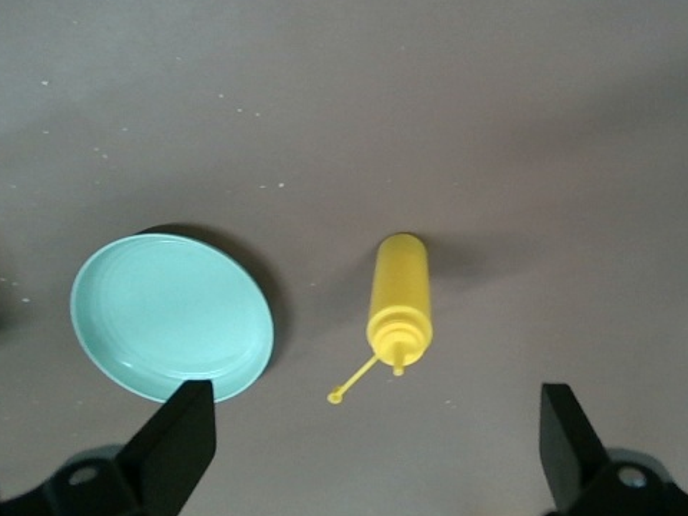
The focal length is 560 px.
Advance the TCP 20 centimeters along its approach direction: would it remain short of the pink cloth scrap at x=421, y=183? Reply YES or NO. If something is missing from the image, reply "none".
none
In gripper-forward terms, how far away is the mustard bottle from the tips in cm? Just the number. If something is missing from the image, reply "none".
25
